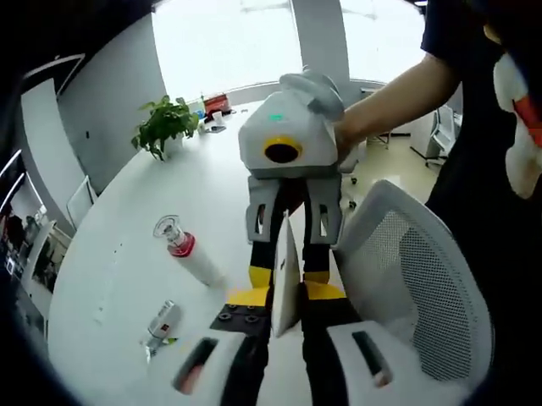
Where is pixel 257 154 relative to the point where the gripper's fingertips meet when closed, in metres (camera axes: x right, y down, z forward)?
(-0.010, -0.086, 0.005)

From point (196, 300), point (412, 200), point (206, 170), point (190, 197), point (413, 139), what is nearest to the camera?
point (412, 200)

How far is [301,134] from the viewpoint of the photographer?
0.364 feet

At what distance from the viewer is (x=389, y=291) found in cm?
21.8

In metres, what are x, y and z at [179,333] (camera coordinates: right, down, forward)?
(-0.172, 0.240, 0.225)

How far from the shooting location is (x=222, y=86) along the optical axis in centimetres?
189.3

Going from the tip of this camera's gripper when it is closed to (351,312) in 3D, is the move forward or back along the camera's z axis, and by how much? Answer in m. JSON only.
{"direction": "back", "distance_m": 0.058}

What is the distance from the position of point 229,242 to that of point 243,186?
199mm

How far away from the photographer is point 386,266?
9.22 inches

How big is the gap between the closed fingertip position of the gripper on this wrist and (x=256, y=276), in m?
0.029

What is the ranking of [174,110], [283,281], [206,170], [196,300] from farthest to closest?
[174,110], [206,170], [196,300], [283,281]

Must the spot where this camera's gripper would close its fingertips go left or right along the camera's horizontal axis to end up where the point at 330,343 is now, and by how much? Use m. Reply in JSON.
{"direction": "right", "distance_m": 0.023}

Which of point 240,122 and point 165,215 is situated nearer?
point 165,215

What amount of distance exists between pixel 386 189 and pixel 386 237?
76 millimetres

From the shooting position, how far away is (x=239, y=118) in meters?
1.159

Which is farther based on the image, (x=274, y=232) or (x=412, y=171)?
(x=412, y=171)

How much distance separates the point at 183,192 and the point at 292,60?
2.215 metres

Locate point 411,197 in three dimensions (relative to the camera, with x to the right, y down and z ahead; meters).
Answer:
(0.192, -0.007, 0.196)

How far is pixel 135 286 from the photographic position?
0.981ft

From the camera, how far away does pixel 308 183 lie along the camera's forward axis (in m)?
0.158

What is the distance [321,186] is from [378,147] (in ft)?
8.627

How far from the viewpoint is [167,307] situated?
0.788 feet

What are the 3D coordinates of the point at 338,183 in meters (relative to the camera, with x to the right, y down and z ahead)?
(0.057, -0.017, 0.152)

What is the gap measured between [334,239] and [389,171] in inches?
83.11

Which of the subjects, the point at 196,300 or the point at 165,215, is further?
the point at 165,215

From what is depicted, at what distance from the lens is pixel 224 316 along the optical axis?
68 mm

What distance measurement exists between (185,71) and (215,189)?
7.233 ft
